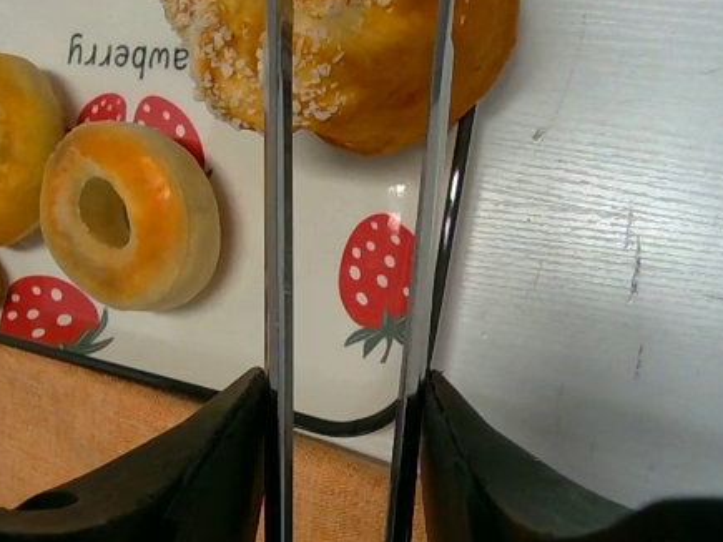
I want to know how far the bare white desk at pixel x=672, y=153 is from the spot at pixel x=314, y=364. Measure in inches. 7
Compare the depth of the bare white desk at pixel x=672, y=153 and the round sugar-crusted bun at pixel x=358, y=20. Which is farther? bare white desk
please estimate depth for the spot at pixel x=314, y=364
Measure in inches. 12
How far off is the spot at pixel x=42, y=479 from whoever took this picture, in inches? 14
